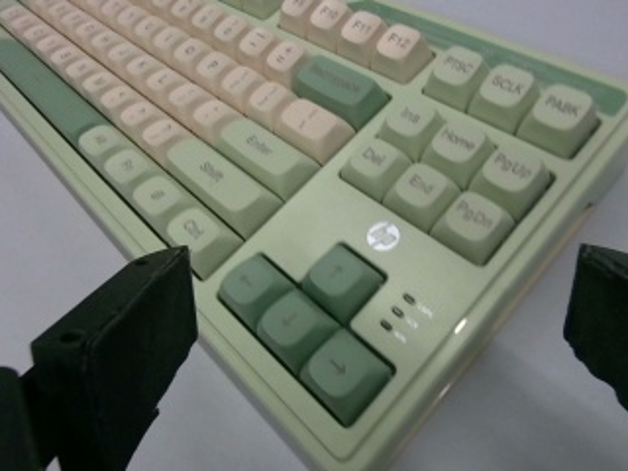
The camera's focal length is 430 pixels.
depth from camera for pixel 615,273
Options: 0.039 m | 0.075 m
0.075 m
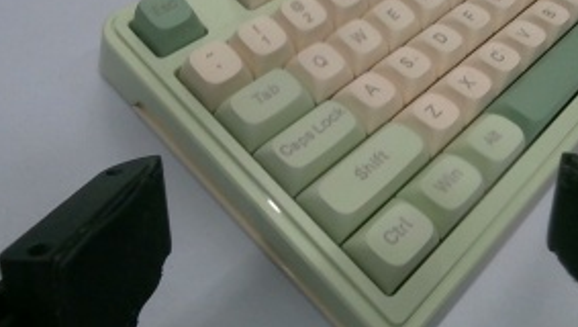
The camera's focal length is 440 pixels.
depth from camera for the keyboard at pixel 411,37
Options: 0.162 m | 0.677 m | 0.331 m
0.162 m
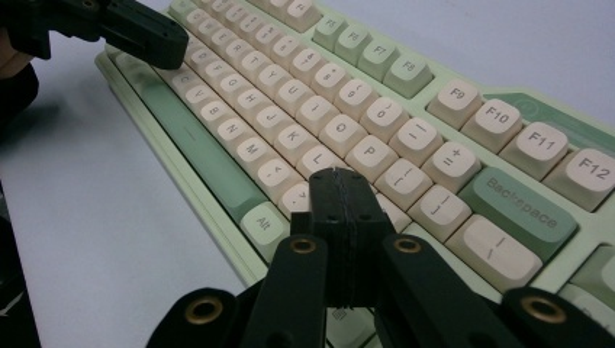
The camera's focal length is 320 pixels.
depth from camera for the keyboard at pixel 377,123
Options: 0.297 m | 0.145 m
0.145 m
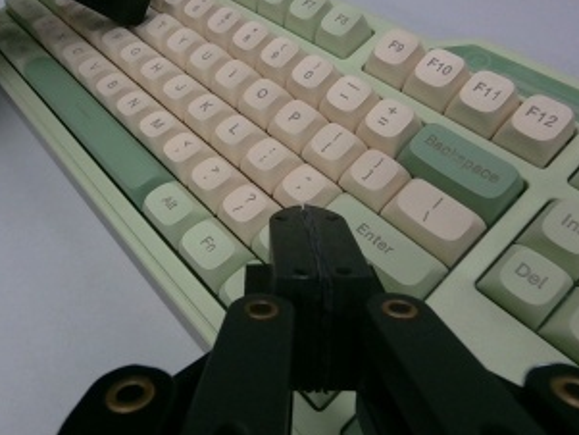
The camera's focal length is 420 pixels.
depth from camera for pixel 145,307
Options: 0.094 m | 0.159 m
0.159 m
